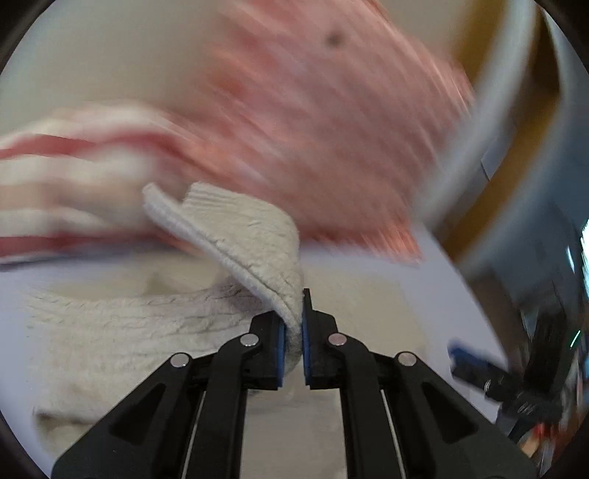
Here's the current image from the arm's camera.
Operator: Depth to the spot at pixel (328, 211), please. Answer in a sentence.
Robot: The depth of the spot at pixel (328, 211) is 33.7 cm.
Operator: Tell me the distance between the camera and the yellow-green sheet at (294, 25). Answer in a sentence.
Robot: No yellow-green sheet in view, so I can't say.
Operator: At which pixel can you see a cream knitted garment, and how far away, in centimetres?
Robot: (110, 332), 15.6 cm
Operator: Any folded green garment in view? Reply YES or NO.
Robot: NO
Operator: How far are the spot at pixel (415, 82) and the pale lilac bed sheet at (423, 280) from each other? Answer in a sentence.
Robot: The straight-line distance between the spot at pixel (415, 82) and the pale lilac bed sheet at (423, 280) is 35.6 cm.
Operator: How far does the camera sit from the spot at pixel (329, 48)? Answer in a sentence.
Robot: Measured from the camera, the spot at pixel (329, 48) is 18.3 cm away.
